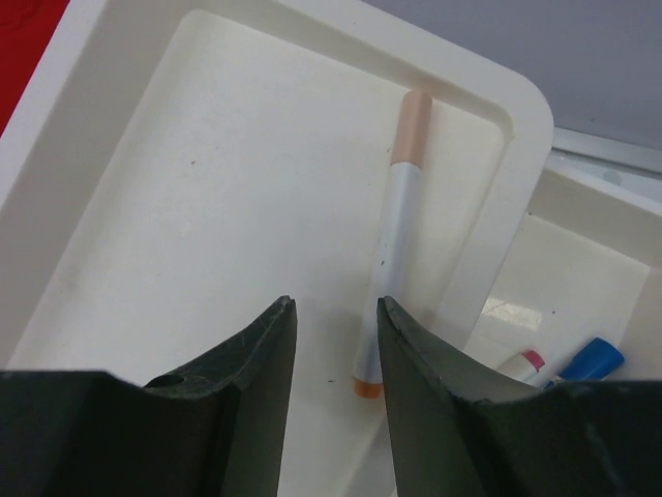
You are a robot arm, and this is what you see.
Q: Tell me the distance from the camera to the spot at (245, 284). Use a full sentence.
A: The estimated depth of the spot at (245, 284) from the camera is 17.6 centimeters.
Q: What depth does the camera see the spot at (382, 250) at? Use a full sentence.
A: The distance from the camera to the spot at (382, 250) is 16.7 centimeters.
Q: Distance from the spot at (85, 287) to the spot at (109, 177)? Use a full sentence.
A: Taking depth into account, the spot at (109, 177) and the spot at (85, 287) are 5.3 centimeters apart.
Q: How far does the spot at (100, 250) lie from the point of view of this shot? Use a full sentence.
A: Seen from the camera, the spot at (100, 250) lies at a depth of 18.9 centimeters.
